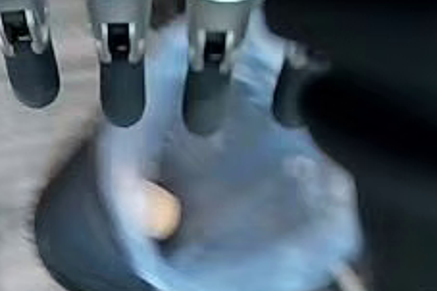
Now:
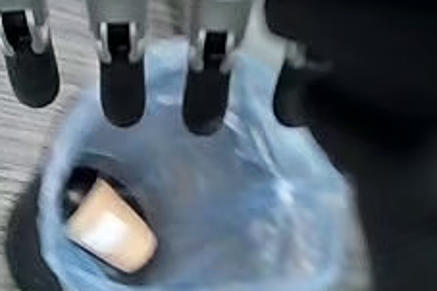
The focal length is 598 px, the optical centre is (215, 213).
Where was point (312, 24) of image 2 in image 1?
on the gripper
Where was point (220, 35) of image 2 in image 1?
on the gripper
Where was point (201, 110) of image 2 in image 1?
on the gripper
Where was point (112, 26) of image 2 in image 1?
on the gripper
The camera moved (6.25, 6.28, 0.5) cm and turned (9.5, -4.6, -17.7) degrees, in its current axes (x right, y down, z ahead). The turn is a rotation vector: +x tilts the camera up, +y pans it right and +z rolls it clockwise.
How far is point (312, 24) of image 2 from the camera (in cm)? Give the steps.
Match in image 1: it moves with the camera, so can't triangulate
Depth ≈ 6.0 cm
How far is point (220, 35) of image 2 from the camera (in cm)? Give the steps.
Match in image 1: it moves with the camera, so can't triangulate
Depth ≈ 14.8 cm
